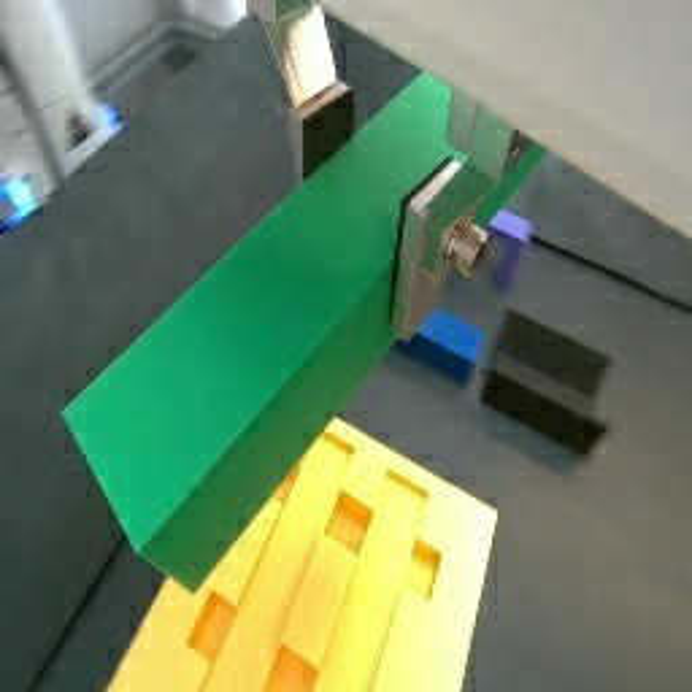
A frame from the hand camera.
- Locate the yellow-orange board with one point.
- (352, 544)
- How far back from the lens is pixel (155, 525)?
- 3.8 inches
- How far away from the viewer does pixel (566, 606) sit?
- 15.0 inches
